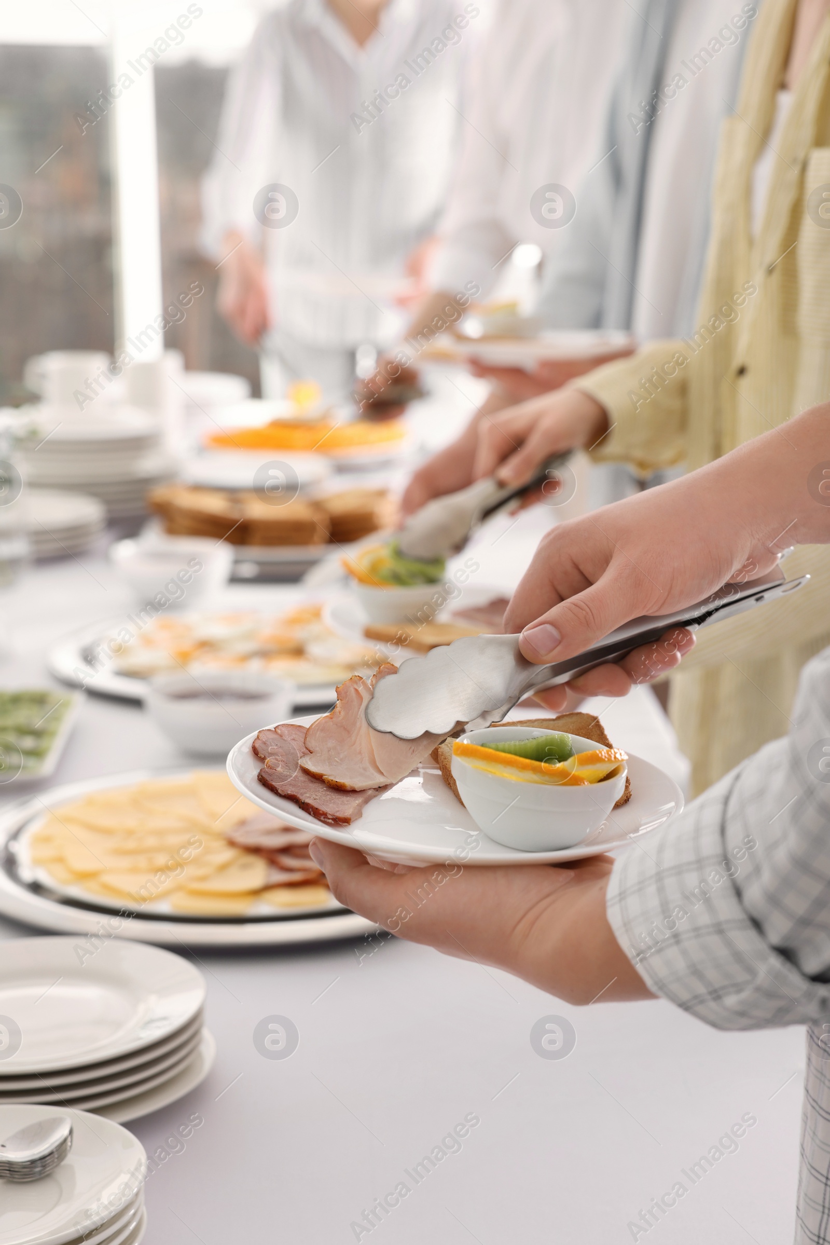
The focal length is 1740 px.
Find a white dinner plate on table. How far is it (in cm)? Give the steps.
Location: (448, 824)
Edges: (243, 794), (679, 809)
Size in pixels = √((679 − 243)² + (809 − 794)²) = 436 px
Actual size ≈ 23.5 cm
Depth = focal length × actual size ÷ size in pixels = 1740 × 23.5 ÷ 436 = 93.8 cm
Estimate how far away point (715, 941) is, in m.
0.772
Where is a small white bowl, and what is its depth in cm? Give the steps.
Location: (533, 798)
Edges: (453, 777), (605, 817)
Size in pixels = √((605 − 453)² + (817 − 777)²) = 157 px
Actual size ≈ 8.2 cm
Depth = focal length × actual size ÷ size in pixels = 1740 × 8.2 ÷ 157 = 90.9 cm
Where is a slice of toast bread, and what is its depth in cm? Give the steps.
Location: (540, 724)
Edges: (433, 758), (605, 736)
Size in pixels = √((605 − 433)² + (758 − 736)²) = 173 px
Actual size ≈ 10.6 cm
Depth = focal length × actual size ÷ size in pixels = 1740 × 10.6 ÷ 173 = 106.6 cm
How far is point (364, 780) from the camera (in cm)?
95.8
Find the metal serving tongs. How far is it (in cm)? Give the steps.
Location: (508, 675)
Edges: (366, 716), (806, 578)
Size in pixels = √((806 − 366)² + (716 − 578)²) = 461 px
Actual size ≈ 25.2 cm
Depth = focal length × actual size ÷ size in pixels = 1740 × 25.2 ÷ 461 = 95.1 cm
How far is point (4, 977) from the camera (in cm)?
106.5
